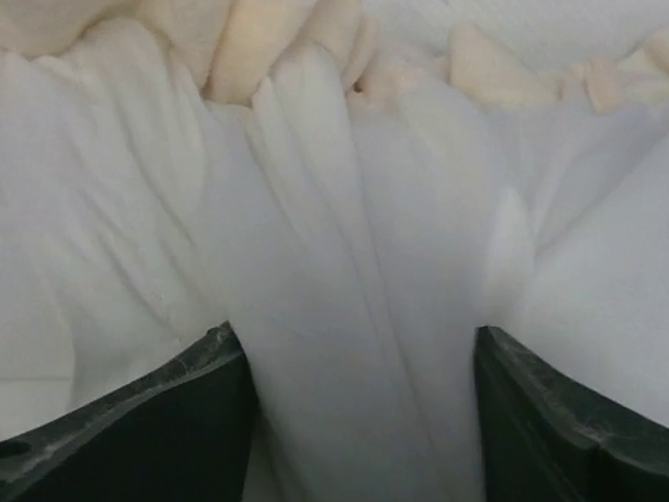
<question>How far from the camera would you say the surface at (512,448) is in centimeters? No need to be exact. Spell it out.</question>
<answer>Ten centimetres</answer>
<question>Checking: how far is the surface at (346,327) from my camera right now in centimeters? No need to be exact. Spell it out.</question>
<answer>Fifteen centimetres</answer>
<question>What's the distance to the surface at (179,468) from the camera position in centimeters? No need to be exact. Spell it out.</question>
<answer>Nine centimetres</answer>
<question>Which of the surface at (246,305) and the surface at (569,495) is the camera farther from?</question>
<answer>The surface at (246,305)</answer>
